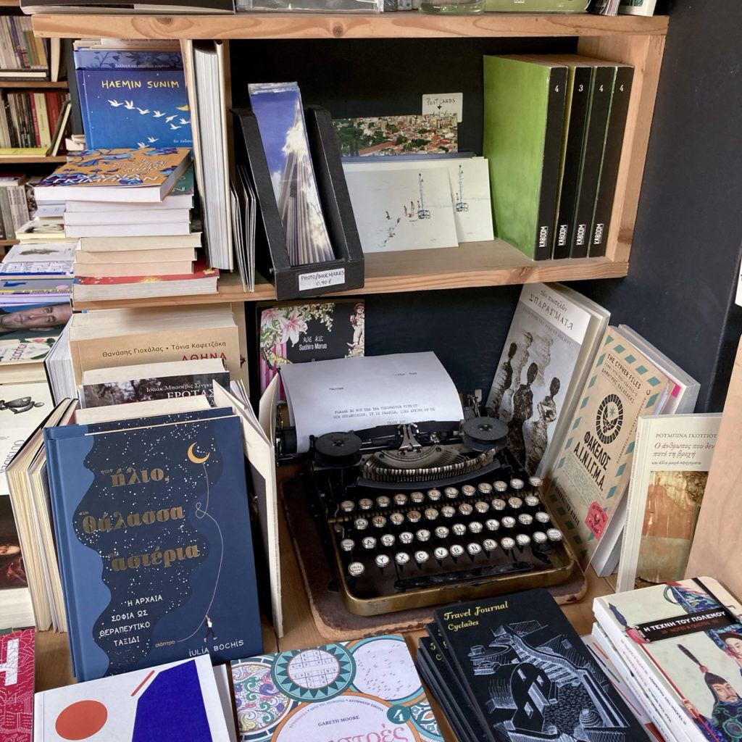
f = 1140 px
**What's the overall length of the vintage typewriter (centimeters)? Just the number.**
31.3

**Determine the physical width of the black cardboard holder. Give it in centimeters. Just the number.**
9.4

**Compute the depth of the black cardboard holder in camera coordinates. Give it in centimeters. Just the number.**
113.8

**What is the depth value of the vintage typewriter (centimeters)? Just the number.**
116.6

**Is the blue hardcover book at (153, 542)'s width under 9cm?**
no

